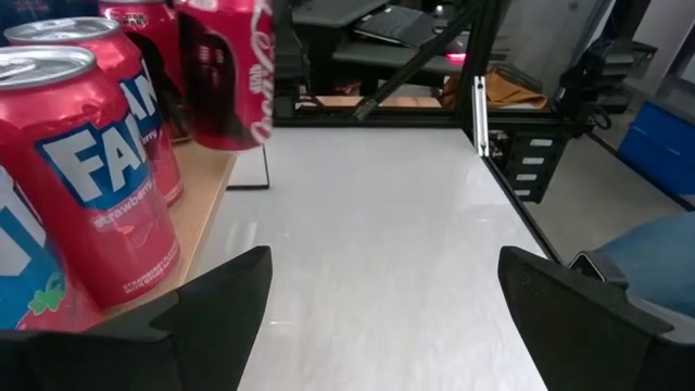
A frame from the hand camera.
| Image up/down needed from the gripper's centerline for the red Fanta can at (47, 303) | down |
| end effector lateral offset to the red Fanta can at (47, 303) (centimetres) | left 11 |
| the red Coca-Cola can at (225, 34) horizontal side vs hand | left |
| forward TCP travel left to the red Coca-Cola can at (225, 34) (centimetres) | 15 |
| the red Coca-Cola can at (225, 34) vert. offset from the gripper axis, wrist cam (centimetres) | up 8 |
